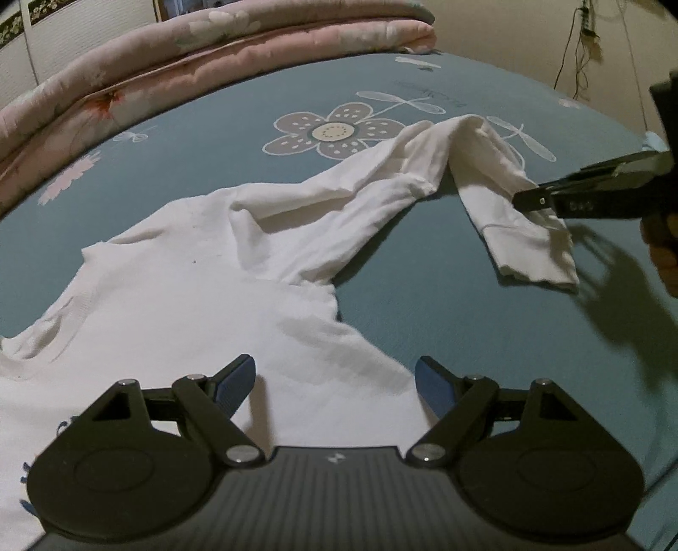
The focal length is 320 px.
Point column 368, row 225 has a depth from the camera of 8.5 inches.
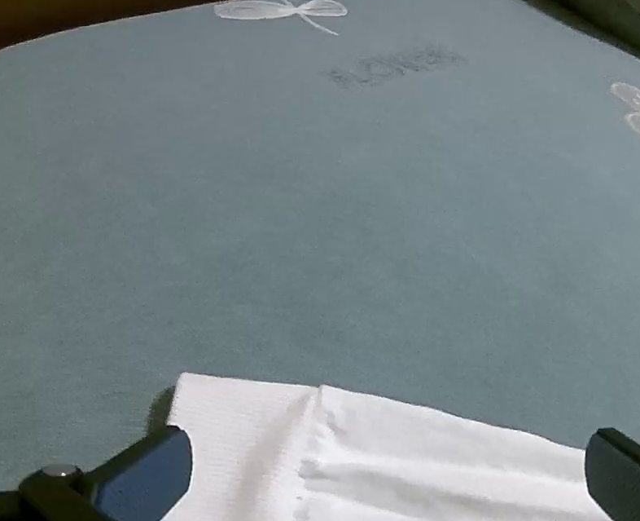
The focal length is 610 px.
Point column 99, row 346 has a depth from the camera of 7.9 inches.
